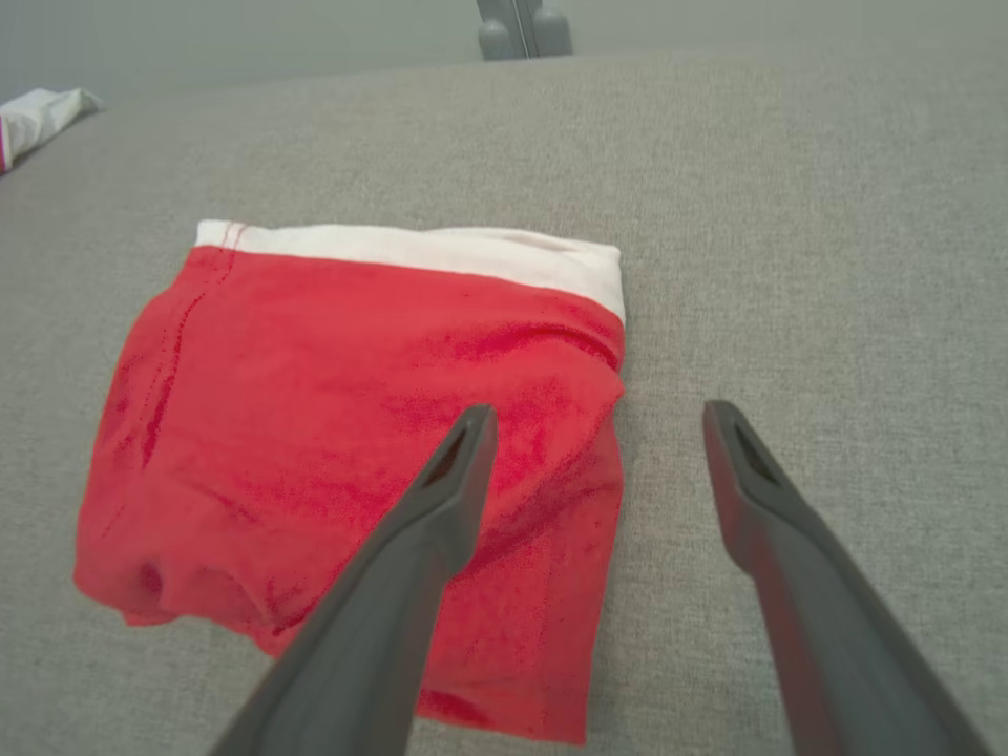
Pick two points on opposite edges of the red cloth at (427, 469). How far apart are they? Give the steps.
Physical span ≈ 16.9 cm
Edges: (101, 420), (621, 499)
Span in pixels = √((621 - 101)² + (499 - 420)²) = 526 px
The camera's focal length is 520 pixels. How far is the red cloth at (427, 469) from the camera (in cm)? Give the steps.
Depth = focal length × physical span / span in pixels = 520 × 16.9 / 526 = 16.7 cm
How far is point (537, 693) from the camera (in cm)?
13.6
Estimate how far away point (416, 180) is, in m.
0.267
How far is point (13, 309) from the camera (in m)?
0.273
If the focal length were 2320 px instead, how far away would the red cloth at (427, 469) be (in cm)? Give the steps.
Depth = focal length × physical span / span in pixels = 2320 × 16.9 / 526 = 74.5 cm
